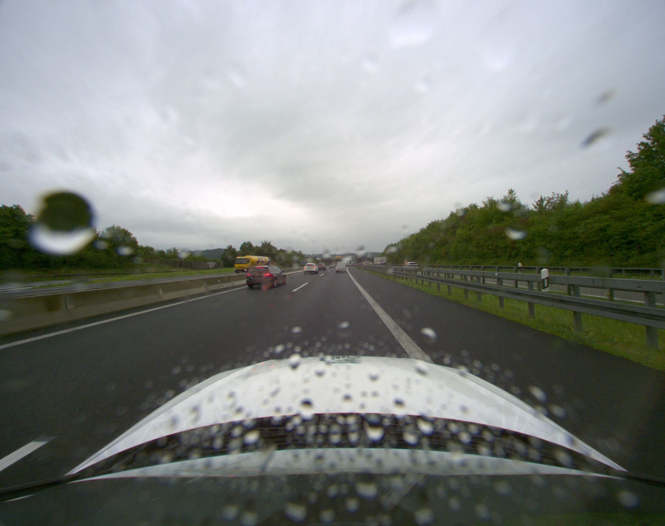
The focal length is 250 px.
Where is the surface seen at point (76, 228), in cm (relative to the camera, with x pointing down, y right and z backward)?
(-678, -5410, -5163)

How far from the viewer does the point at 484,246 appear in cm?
3861

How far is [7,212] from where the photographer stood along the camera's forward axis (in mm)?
37551

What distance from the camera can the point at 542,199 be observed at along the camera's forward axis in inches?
1329

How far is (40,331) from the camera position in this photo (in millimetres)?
6050

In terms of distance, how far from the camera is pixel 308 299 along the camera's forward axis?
422 inches

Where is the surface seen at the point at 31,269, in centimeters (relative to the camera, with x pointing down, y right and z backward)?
(118, -4850, -3950)

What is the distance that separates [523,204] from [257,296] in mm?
43016

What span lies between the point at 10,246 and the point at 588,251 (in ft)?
232

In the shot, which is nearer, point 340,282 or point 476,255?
point 340,282

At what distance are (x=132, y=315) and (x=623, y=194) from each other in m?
34.3

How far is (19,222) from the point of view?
38.4 meters

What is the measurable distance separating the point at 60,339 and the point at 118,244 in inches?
2864

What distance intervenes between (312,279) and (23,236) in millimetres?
47268

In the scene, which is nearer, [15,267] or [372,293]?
[372,293]

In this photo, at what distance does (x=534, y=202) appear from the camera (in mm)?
33976

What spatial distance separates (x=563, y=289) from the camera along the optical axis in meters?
9.21

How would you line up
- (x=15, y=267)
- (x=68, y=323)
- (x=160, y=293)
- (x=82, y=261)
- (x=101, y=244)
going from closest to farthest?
(x=68, y=323)
(x=160, y=293)
(x=15, y=267)
(x=82, y=261)
(x=101, y=244)

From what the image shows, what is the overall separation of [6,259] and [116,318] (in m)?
49.1

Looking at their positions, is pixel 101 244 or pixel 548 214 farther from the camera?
pixel 101 244

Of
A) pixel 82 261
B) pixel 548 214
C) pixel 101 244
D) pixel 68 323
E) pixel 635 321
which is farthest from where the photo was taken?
pixel 101 244

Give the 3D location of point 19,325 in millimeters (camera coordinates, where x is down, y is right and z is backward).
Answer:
(1480, -7451, -5838)

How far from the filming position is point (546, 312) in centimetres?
791
